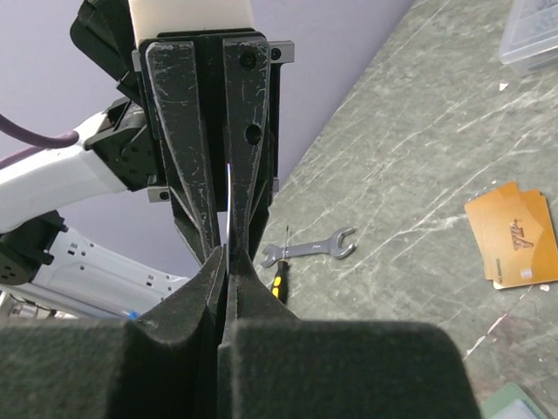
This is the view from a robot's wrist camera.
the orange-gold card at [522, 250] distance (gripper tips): 0.325 m
